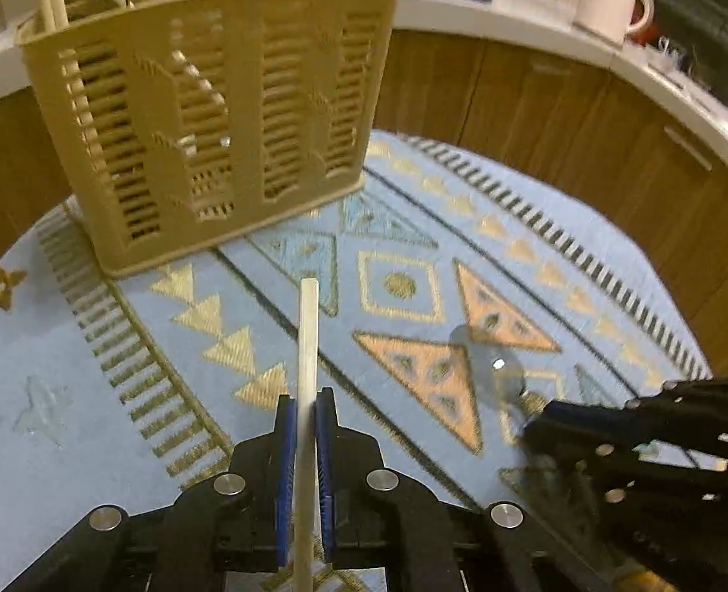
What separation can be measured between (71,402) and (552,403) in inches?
9.47

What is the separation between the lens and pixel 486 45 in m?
0.53

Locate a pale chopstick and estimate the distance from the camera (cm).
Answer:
(308,344), 13.9 cm

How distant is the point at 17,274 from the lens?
0.18 m

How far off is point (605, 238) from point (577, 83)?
65.3 centimetres

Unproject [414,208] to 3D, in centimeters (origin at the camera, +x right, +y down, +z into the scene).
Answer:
(3.6, -6.1, 27.3)

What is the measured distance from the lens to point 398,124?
1.918ft

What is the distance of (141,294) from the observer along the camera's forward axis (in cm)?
19.5

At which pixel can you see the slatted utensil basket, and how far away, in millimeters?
(210, 111), 159 millimeters

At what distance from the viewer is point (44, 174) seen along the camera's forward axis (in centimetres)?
32.4

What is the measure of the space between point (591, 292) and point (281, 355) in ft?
0.73

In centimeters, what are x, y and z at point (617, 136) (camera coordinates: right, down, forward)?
(63.6, -38.5, 77.9)

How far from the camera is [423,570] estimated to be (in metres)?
0.05

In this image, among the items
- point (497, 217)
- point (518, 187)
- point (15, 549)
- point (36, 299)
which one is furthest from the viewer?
point (518, 187)

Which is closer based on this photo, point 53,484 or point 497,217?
point 53,484

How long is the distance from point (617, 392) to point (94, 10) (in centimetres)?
36.7

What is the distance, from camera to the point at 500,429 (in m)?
0.19

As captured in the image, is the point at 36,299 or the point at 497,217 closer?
the point at 36,299

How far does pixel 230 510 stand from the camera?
0.213 ft
